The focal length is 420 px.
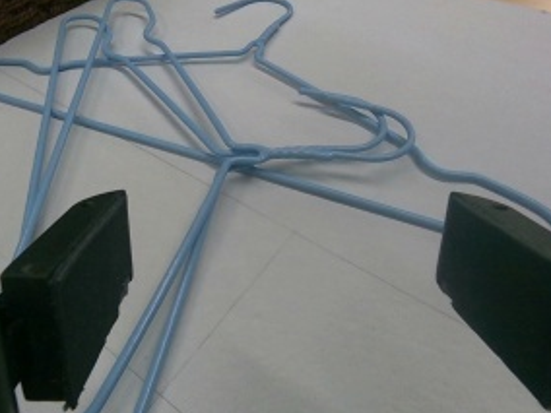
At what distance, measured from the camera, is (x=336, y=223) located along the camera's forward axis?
0.21m

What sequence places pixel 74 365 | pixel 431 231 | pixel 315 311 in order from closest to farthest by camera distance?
pixel 74 365 → pixel 315 311 → pixel 431 231

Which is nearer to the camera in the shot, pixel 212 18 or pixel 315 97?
pixel 315 97

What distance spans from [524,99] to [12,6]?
0.37 meters

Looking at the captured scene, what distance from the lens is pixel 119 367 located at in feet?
0.53

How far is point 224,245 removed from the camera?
0.20 metres

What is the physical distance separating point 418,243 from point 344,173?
54 millimetres

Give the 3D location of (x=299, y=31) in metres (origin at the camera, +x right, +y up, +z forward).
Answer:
(0.019, 0.136, 0.325)

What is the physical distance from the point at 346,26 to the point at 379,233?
0.653 ft

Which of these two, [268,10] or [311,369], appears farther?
[268,10]

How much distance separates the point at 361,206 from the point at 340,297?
0.170 feet

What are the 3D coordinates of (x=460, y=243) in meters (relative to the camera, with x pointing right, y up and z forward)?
(0.039, -0.008, 0.093)

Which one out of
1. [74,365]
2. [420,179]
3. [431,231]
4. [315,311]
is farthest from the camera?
[420,179]

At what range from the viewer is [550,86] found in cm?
28.2

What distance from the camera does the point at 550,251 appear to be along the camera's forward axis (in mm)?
75

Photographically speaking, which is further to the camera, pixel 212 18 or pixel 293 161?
pixel 212 18

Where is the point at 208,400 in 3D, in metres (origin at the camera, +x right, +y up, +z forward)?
(-0.025, -0.072, 0.156)

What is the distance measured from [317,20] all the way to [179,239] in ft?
0.75

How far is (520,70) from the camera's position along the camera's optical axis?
0.29m

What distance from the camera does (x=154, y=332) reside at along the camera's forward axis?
0.567ft

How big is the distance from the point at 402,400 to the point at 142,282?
115 millimetres

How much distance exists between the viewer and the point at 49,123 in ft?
0.83

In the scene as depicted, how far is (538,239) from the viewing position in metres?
0.08
